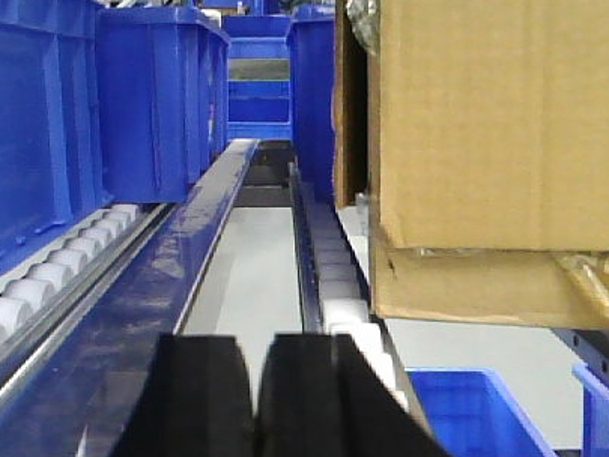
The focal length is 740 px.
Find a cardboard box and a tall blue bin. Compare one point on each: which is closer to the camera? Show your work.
Cardboard box: pixel (540, 108), depth: about 31.3 cm
Tall blue bin: pixel (155, 93), depth: about 62.6 cm
Depths: 31.3 < 62.6
Closer to the camera: cardboard box
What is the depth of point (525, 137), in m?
0.315
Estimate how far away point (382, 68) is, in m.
0.319
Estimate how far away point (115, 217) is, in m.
0.606
